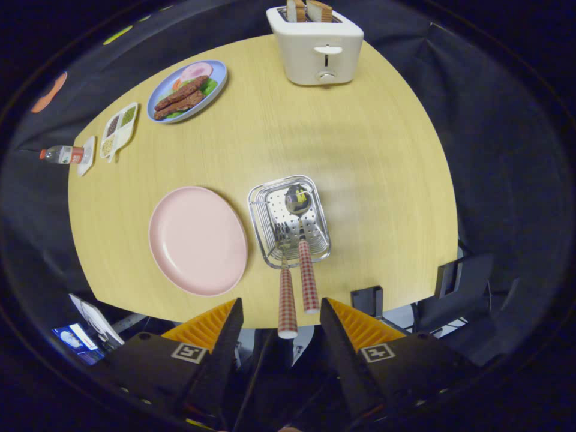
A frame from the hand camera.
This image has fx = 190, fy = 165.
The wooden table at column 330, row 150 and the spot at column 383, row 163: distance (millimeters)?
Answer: approx. 90 mm
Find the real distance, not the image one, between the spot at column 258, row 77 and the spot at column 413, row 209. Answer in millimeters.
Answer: approx. 416 mm
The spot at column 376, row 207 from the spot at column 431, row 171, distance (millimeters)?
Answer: approx. 145 mm
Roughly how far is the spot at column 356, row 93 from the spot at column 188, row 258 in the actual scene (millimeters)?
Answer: approx. 476 mm
